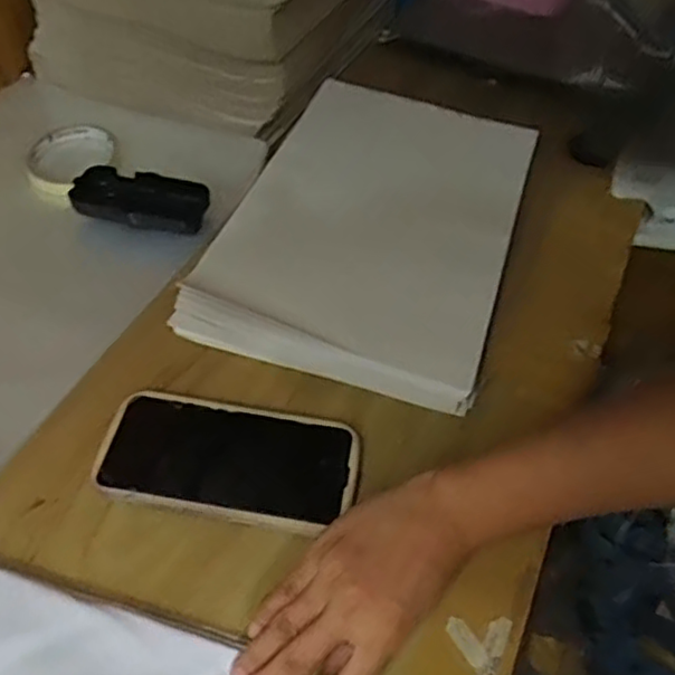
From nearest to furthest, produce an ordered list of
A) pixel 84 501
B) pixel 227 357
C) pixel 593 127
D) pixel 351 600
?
1. pixel 351 600
2. pixel 84 501
3. pixel 227 357
4. pixel 593 127

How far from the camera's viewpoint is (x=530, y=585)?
43.6 centimetres

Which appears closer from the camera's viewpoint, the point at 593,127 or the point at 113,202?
the point at 113,202

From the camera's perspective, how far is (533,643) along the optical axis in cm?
61.0

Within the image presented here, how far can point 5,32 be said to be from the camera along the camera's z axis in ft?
2.328

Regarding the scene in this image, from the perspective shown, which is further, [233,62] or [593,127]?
[593,127]

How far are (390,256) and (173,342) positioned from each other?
0.187 m

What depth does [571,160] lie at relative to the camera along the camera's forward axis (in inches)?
27.01

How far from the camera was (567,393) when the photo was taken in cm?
52.8

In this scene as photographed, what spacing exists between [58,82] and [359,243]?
1.209ft

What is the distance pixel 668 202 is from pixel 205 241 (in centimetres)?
43.6

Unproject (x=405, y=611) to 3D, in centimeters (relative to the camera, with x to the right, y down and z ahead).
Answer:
(3.3, 13.6, 35.6)

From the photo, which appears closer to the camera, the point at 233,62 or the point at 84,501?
the point at 84,501

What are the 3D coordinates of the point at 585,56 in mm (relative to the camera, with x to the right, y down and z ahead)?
(218, -248, 636)

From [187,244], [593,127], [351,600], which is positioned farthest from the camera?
[593,127]

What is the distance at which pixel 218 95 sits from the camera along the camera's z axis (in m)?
0.673

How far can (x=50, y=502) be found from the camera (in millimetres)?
441

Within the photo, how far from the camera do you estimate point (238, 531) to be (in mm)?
432

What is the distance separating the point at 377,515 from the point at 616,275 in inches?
14.29

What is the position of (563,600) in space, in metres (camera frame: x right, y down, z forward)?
(0.211, 0.245, 0.670)

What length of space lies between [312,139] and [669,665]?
0.559 meters

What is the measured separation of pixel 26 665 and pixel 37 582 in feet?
0.142

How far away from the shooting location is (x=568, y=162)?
677 millimetres
